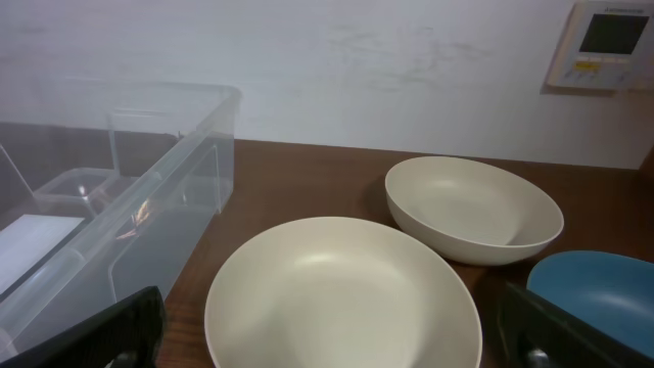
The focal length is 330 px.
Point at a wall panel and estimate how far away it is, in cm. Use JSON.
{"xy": [611, 41], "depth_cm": 48.5}
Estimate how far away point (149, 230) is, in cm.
23.6
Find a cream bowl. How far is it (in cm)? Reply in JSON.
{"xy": [342, 301], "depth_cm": 30.5}
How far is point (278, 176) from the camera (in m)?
0.512
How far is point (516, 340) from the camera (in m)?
0.085
